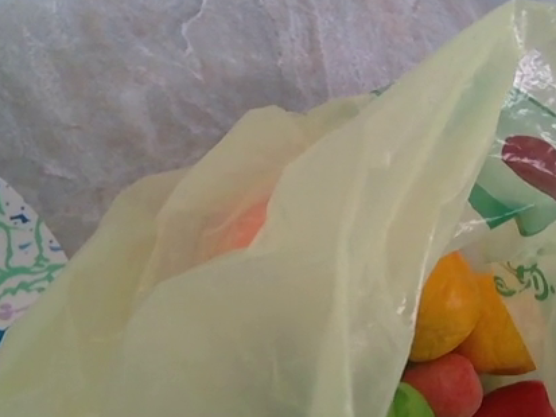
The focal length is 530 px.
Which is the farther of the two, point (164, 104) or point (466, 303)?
point (164, 104)

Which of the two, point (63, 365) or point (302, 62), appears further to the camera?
point (302, 62)

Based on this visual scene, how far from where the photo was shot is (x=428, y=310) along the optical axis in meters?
0.26

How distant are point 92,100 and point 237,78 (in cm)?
9.7

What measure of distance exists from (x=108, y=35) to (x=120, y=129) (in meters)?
0.07

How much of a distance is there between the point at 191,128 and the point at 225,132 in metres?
0.02

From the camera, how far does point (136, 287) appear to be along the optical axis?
25.1 cm

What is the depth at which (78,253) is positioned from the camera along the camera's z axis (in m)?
0.25

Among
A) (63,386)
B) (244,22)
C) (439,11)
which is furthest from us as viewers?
(439,11)

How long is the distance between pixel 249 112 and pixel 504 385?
22.5 centimetres

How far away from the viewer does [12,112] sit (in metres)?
0.27

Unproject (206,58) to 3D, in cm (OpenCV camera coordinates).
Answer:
(-4.5, -9.6, 34.5)

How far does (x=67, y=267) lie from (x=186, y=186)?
0.231 feet

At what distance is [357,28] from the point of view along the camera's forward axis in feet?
1.44

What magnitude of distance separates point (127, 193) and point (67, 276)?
5.4 centimetres

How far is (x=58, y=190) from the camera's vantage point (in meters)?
0.26

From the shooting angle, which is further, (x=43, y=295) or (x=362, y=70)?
(x=362, y=70)

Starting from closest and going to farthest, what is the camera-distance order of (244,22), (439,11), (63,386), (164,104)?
(63,386) → (164,104) → (244,22) → (439,11)

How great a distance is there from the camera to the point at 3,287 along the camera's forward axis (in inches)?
8.88

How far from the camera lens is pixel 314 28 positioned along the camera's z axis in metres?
0.41

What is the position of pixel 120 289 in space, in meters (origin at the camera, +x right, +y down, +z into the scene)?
(-0.072, 0.038, 0.247)

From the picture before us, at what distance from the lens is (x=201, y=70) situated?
339mm

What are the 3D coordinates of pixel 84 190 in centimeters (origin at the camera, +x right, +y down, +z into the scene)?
(-9.5, -0.9, 26.7)
